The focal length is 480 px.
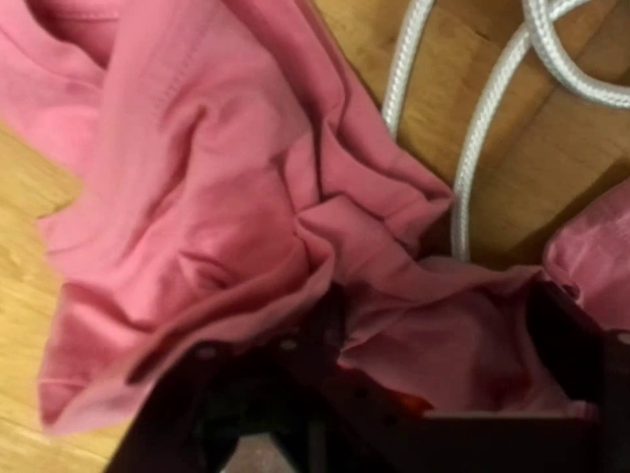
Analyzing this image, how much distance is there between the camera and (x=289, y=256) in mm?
149

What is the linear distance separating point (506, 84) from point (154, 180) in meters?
0.109

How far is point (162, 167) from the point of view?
0.144 m

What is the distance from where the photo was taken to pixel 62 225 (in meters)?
0.161

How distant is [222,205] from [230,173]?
1.0cm

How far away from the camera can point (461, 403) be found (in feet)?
0.499

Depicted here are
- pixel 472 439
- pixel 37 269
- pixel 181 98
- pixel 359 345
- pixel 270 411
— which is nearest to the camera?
pixel 472 439

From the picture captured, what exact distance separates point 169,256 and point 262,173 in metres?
0.039

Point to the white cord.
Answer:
(470, 152)

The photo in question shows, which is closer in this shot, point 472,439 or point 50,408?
point 472,439

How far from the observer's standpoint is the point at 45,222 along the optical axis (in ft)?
0.562

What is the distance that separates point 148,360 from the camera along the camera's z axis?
14.7cm

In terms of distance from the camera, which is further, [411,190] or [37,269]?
[37,269]

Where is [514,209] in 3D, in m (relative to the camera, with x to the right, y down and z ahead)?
(0.067, -0.009, 0.158)

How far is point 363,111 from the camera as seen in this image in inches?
5.66

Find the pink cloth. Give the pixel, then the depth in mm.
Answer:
[213, 177], 142 mm

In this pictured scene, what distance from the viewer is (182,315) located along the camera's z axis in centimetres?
14.9

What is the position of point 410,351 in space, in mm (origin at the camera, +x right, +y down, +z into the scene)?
(31, 38, 156)

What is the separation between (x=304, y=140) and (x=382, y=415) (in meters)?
0.085
